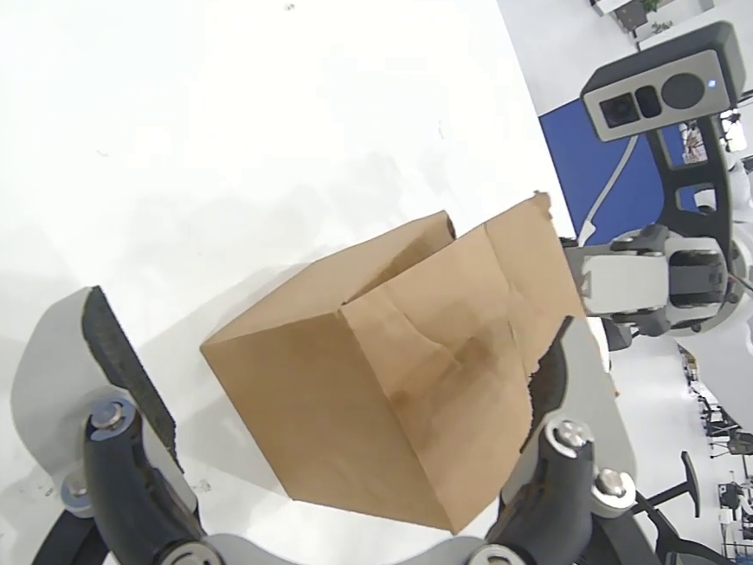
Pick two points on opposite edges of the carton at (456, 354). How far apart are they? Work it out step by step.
Actual span: about 14.0 cm
Edges: (271, 467), (572, 284)
Span in pixels = sqrt((572 - 271)^2 + (467 - 284)^2) = 352 px
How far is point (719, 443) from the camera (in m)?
5.71
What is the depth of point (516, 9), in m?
3.13
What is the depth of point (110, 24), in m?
0.16
